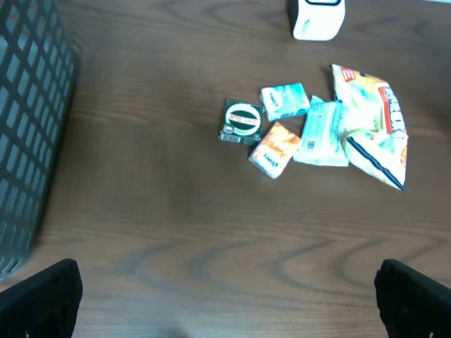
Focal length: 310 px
Along the direction of approach, how far does the teal packet at [285, 99] lie ahead of the tips? Roughly is fine. Write numbers in words. Answer: Forty-two centimetres
How far do I shift left or right to line up with the teal packet at [285, 99]? Roughly is fine. Write numbers in words. Answer: Ten centimetres to the right
